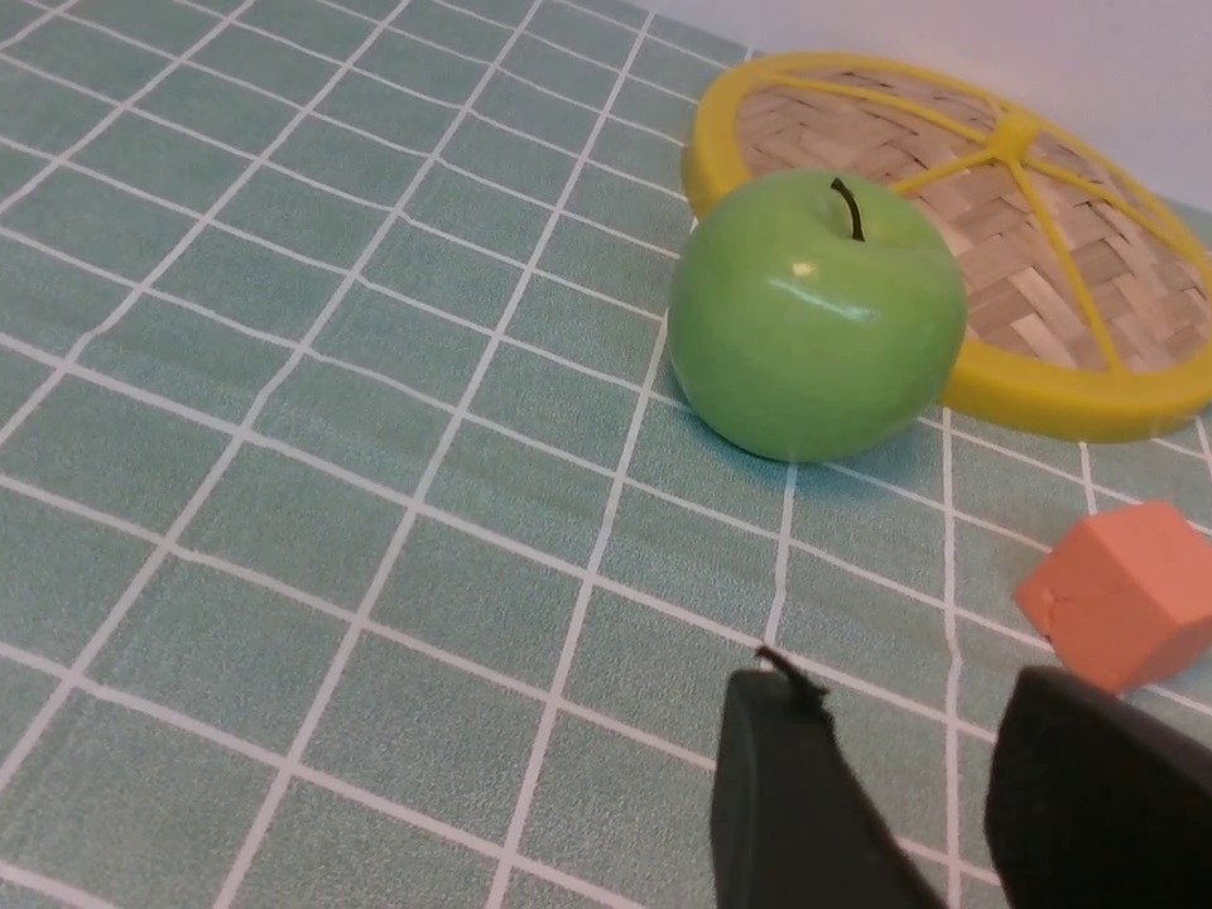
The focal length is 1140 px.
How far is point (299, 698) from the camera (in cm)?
23.9
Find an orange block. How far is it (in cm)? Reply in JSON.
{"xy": [1136, 595], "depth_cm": 28.7}
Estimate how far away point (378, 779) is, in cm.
23.2
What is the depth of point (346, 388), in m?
0.31
